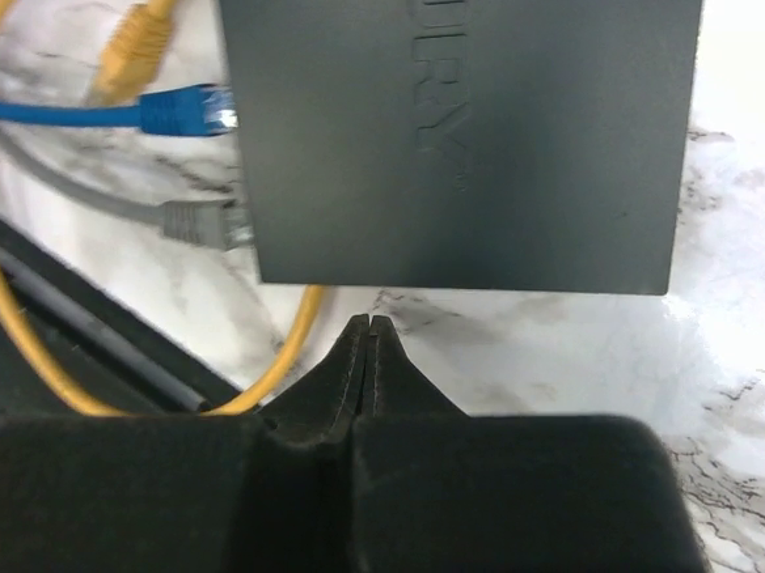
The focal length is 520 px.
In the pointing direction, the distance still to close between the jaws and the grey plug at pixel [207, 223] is 0.020 m.
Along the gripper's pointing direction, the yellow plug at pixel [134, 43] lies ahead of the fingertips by 0.064 m.
